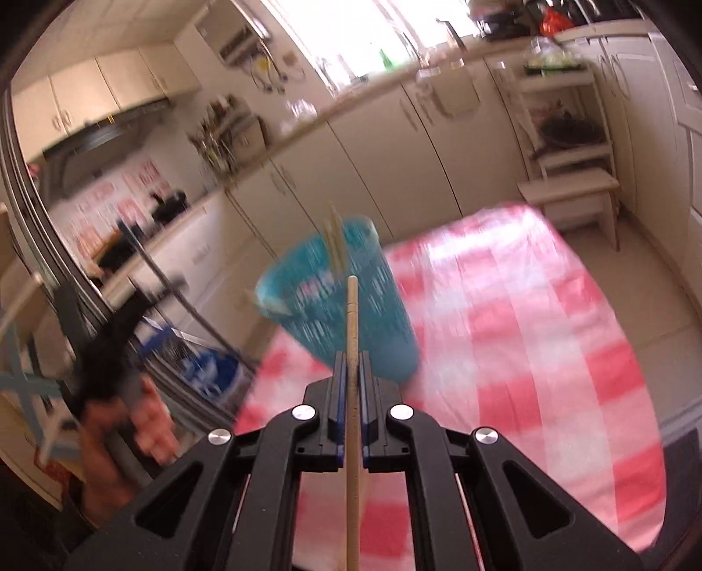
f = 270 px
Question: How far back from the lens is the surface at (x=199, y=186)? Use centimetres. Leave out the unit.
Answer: 179.2

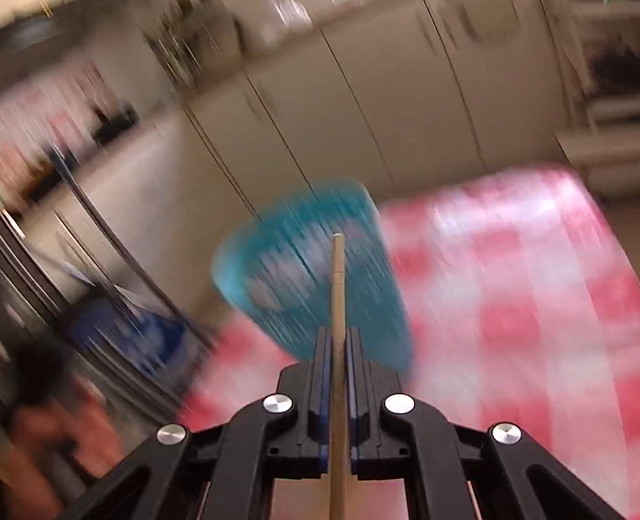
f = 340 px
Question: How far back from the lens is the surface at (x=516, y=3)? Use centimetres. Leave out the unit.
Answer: 68.3

